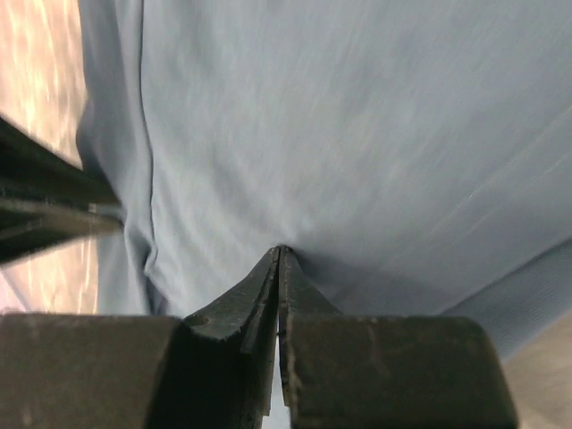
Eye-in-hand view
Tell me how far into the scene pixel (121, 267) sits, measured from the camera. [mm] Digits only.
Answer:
267
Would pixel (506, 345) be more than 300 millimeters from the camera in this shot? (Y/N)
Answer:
N
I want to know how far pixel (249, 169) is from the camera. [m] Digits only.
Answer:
0.16
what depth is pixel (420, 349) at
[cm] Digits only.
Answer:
3
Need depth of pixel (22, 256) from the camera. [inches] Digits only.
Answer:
8
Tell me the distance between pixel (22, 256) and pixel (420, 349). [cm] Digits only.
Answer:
25
